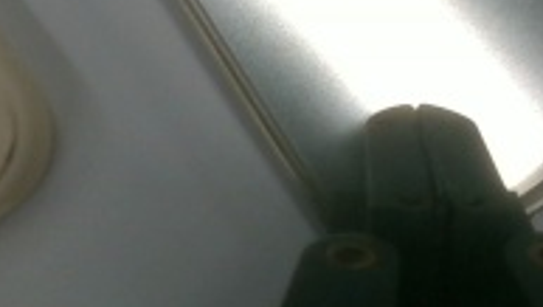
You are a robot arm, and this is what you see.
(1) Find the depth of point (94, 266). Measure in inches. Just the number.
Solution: 4.5
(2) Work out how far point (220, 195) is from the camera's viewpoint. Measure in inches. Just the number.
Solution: 4.5
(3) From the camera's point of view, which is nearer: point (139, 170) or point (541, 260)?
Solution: point (541, 260)
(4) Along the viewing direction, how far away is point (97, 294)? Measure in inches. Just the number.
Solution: 4.5
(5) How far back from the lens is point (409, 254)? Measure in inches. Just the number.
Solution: 2.9
